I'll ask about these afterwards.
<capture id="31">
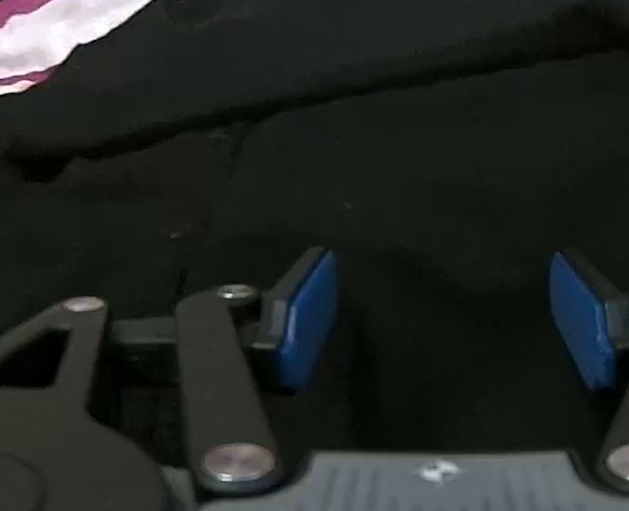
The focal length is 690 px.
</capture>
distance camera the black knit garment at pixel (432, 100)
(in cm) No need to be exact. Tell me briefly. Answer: 24 cm, roughly.
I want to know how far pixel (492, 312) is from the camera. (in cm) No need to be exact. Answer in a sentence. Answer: The camera is 17 cm from pixel (492, 312).
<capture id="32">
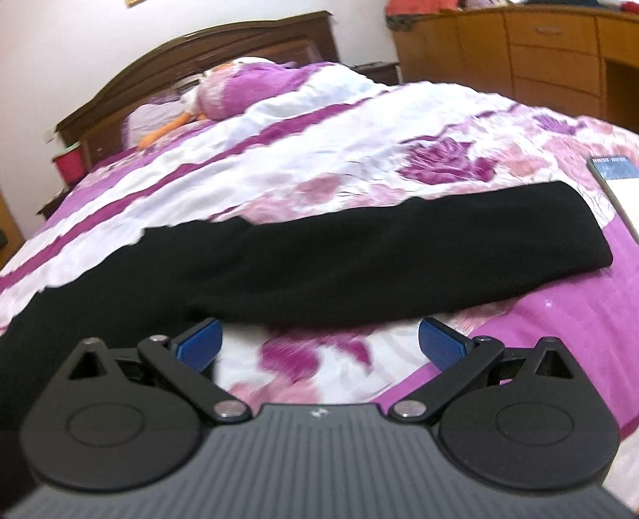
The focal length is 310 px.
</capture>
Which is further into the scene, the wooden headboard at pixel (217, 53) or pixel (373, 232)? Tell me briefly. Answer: Farther: the wooden headboard at pixel (217, 53)
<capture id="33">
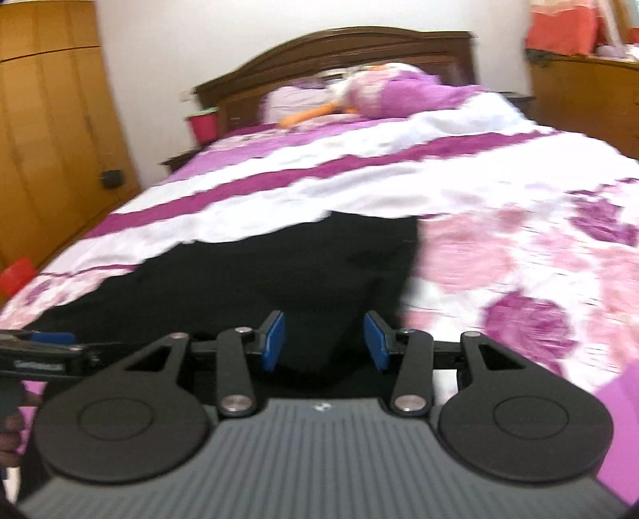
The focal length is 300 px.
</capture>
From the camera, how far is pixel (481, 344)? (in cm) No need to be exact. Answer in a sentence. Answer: It's about 8 cm away.
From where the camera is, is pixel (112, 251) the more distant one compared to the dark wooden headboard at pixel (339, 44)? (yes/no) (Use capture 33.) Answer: no
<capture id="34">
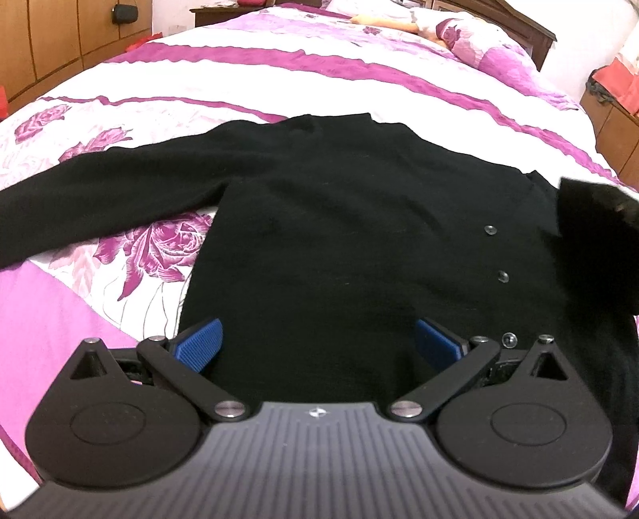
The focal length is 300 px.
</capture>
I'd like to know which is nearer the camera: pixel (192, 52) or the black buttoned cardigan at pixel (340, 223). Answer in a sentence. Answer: The black buttoned cardigan at pixel (340, 223) is nearer.
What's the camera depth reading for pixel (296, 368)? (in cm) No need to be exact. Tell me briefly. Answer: Around 14 cm.
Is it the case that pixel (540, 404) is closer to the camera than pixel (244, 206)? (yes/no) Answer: yes
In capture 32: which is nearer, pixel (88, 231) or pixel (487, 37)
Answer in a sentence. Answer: Pixel (88, 231) is closer.
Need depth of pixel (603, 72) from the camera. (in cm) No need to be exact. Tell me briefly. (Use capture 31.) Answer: Close to 21 cm.
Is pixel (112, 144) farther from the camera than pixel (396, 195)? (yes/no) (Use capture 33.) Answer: yes
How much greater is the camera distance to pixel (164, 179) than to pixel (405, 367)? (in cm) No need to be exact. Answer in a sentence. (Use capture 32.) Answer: I'd say 43 cm.
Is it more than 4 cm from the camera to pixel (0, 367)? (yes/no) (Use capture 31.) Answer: yes
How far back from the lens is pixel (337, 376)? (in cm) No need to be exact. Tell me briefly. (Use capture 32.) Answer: Somewhere near 16 cm.
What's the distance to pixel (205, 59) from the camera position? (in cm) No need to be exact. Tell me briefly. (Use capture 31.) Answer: About 36 cm from the camera.
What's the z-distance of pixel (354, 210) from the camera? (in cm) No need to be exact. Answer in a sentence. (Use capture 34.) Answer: Pixel (354, 210) sits about 22 cm away.
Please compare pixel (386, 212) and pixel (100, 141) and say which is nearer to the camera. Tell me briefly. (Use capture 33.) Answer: Should be pixel (386, 212).
